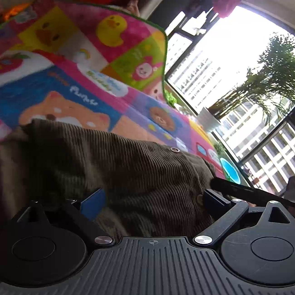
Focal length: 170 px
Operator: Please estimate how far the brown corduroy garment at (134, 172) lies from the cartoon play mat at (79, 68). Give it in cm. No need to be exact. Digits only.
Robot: 30
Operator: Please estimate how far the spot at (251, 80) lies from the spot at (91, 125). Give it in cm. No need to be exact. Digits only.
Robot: 199
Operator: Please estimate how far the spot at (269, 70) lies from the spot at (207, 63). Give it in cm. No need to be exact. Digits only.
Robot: 110
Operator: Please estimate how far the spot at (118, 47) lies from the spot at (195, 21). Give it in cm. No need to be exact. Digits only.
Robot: 279
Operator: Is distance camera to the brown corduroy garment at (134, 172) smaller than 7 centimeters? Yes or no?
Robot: no
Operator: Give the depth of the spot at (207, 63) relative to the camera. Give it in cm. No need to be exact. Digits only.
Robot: 235
